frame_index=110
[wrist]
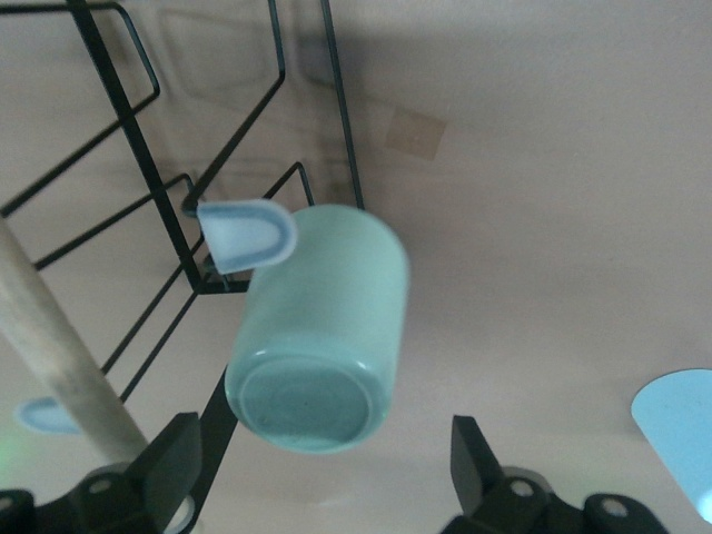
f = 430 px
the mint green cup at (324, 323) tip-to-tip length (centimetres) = 10
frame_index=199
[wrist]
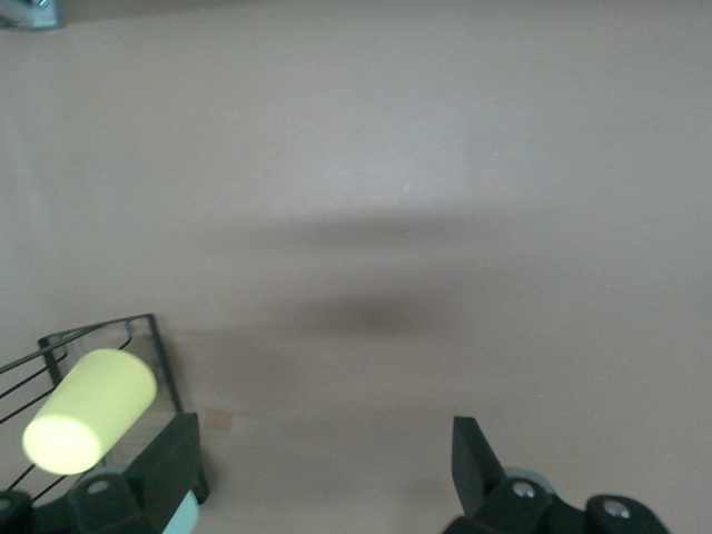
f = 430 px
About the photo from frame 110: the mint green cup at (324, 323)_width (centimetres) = 6
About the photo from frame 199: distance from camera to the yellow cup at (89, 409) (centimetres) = 33
